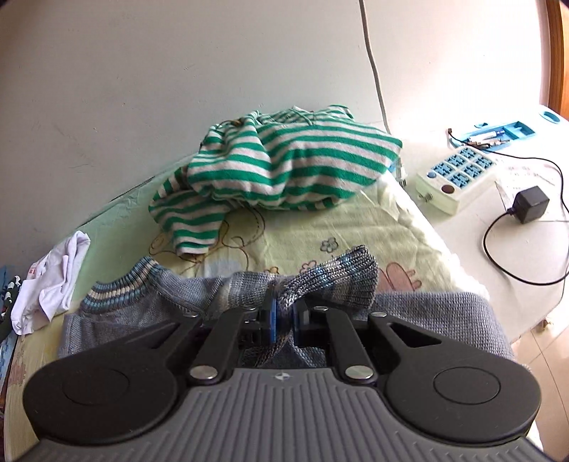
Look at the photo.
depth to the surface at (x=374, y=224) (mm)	249
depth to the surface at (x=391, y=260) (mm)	216
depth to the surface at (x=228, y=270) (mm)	274
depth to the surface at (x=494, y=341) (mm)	133
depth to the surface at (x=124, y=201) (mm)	506
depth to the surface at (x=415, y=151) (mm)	501
